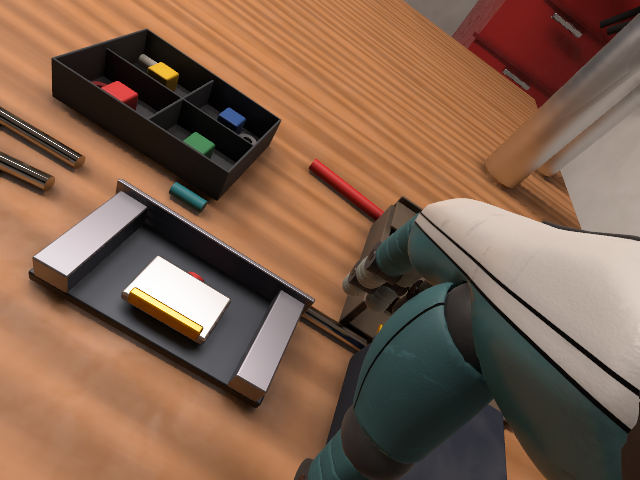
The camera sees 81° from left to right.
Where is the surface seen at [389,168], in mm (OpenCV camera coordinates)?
(132, -135, 708)

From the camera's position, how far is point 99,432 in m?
0.271

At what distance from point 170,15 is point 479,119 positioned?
36.07 inches

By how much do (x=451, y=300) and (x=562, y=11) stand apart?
2.785 meters

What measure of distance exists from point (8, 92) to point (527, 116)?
5.377 feet

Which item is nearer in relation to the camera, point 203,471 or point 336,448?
point 336,448

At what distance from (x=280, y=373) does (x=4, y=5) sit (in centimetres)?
57.9

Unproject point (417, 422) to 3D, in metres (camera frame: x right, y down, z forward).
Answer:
(0.023, 0.043, 0.088)

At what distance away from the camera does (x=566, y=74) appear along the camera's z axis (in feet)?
7.580

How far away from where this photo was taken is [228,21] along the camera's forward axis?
753 millimetres

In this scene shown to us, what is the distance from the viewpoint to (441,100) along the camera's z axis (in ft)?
3.610

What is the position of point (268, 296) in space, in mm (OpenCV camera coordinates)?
(-53, 59, 387)

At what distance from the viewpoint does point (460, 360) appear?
81 millimetres

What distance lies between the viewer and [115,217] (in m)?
0.335

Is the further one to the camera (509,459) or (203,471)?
(509,459)

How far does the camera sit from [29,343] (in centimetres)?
28.2

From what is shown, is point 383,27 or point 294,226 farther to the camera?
point 383,27

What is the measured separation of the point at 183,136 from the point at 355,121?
14.99 inches

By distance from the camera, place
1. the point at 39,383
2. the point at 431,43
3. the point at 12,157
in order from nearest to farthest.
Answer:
the point at 39,383
the point at 12,157
the point at 431,43

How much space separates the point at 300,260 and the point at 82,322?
0.235m

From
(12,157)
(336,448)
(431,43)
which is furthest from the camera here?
(431,43)

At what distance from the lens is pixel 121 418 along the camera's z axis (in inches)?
11.09

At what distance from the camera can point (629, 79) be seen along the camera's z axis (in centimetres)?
70.4
